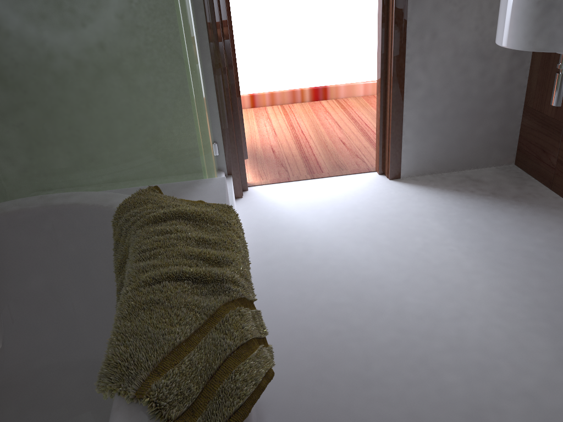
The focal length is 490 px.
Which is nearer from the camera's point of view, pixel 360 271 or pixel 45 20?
pixel 45 20

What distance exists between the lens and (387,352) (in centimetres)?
144

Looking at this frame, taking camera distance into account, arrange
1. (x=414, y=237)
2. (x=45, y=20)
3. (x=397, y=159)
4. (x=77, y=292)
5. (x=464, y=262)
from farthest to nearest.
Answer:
(x=397, y=159) > (x=414, y=237) > (x=464, y=262) > (x=77, y=292) > (x=45, y=20)

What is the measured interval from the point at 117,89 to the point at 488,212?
5.19 ft

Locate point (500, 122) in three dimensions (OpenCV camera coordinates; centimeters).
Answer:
(108, -44, 241)

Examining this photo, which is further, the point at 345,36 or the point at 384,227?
the point at 345,36

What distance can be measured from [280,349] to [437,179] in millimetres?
1364

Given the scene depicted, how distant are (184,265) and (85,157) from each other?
67cm

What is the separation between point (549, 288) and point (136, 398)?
4.72 ft

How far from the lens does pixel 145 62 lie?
1.37 metres

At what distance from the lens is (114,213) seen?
52.2 inches

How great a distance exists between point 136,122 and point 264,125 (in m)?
2.01

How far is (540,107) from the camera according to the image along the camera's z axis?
7.38ft

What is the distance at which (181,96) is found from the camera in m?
1.43

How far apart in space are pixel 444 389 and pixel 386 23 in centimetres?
160

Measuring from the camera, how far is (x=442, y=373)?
1353 mm

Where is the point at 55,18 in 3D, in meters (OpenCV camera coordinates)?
(-0.60, -0.51, 1.30)

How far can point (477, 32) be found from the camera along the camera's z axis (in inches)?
86.2

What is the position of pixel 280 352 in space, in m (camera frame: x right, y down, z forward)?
(0.00, 0.43, 1.47)

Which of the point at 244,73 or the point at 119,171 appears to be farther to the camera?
the point at 244,73

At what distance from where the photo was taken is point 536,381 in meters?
1.30

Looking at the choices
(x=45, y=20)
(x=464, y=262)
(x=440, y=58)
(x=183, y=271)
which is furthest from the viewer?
(x=440, y=58)

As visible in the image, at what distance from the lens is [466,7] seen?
7.00 ft
